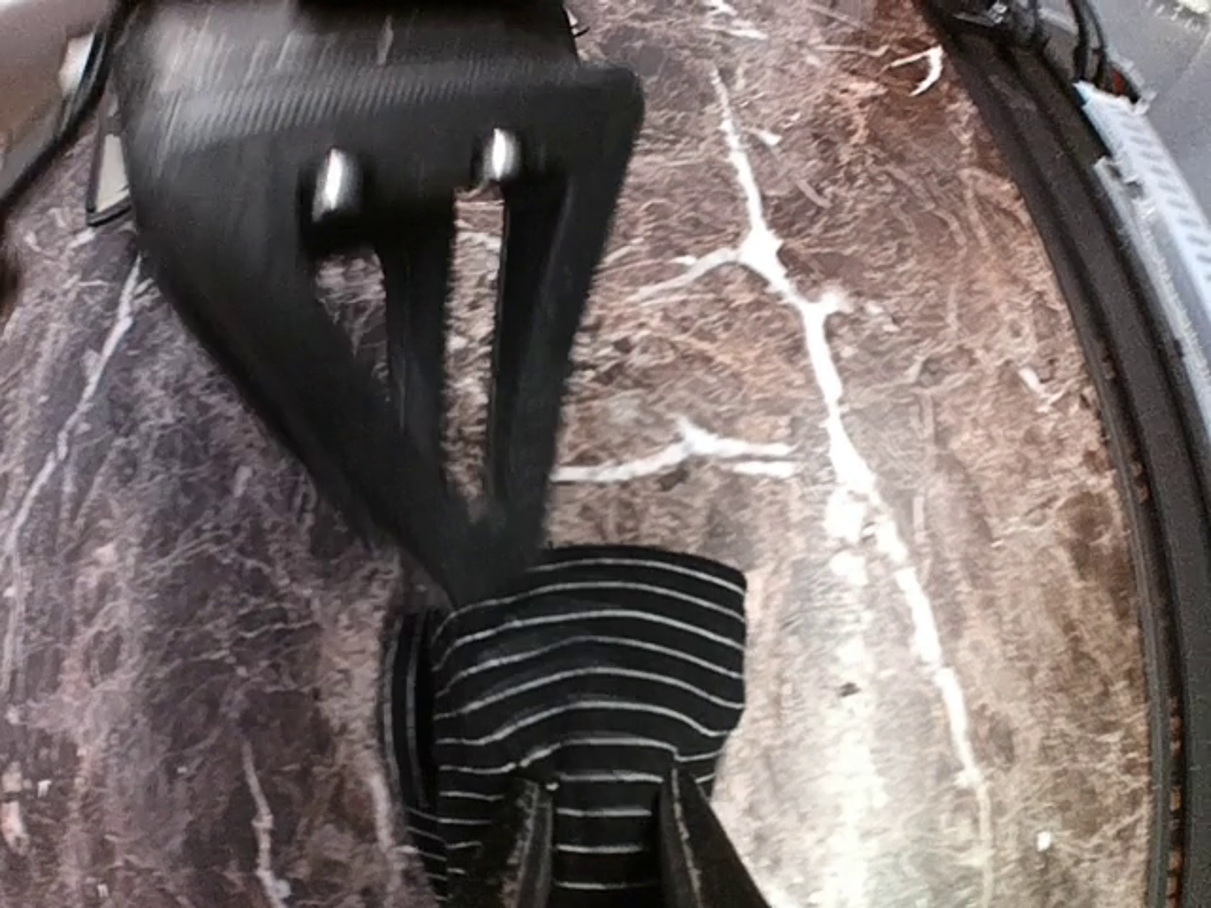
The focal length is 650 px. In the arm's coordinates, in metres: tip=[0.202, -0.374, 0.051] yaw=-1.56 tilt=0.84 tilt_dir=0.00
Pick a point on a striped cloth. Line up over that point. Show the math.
Striped cloth: at (587, 681)
Going straight down, the gripper lands at: (602, 780)
Gap right in the picture ≈ -0.003 m
Gap up in the picture ≈ 0.019 m
Picture right, in the arm's axes = (cos(yaw), sin(yaw)) = (cos(-1.56), sin(-1.56)) = (0.011, -1.000)
Picture up, in the arm's axes = (-sin(yaw), cos(yaw)) = (1.000, 0.011)
Move = gap right * picture right + gap up * picture up = -0.003 * (0.011, -1.000) + 0.019 * (1.000, 0.011) = (0.019, 0.003) m
Target = tip + move = (0.202, -0.374) + (0.019, 0.003) = (0.221, -0.371) m
Length of the move = sqrt(0.019^2 + 0.003^2) = 0.019 m
Already lined up (within 0.02 m)? 0.019 < 0.02, so yes
